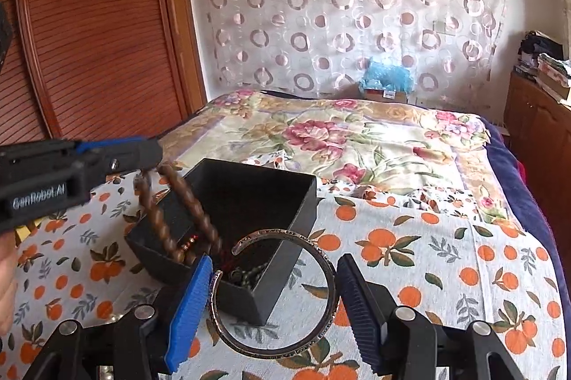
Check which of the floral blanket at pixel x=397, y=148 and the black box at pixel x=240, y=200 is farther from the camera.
As for the floral blanket at pixel x=397, y=148 and the black box at pixel x=240, y=200, the farther away is the floral blanket.
